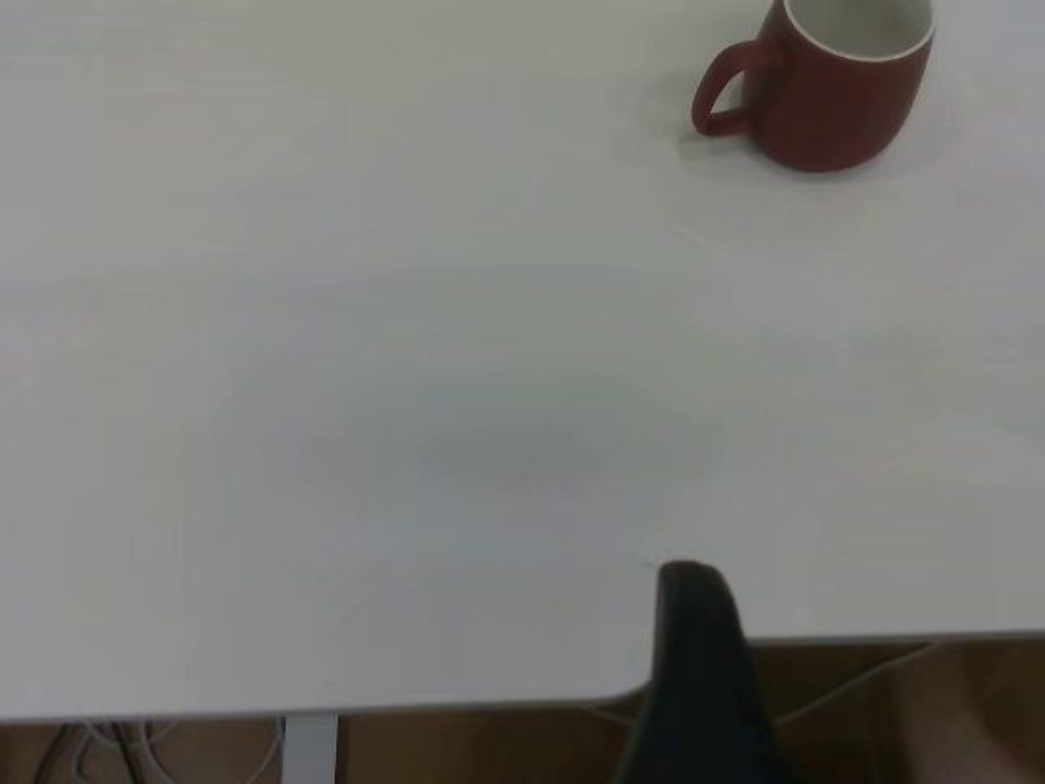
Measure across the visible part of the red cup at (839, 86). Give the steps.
True span: about 11.1 cm
Edge pixels: (699, 86), (920, 86)
Span in pixels = 920 - 699 = 221 px
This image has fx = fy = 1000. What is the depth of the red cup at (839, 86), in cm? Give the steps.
Distance = focal length * true span / span in pixels = 1000 * 11.1 / 221 = 50.2 cm
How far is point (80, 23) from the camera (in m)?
0.61
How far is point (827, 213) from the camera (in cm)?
56.3
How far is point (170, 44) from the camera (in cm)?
60.9
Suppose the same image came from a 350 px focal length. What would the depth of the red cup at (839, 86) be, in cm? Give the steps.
Distance = focal length * true span / span in pixels = 350 * 11.1 / 221 = 17.6 cm
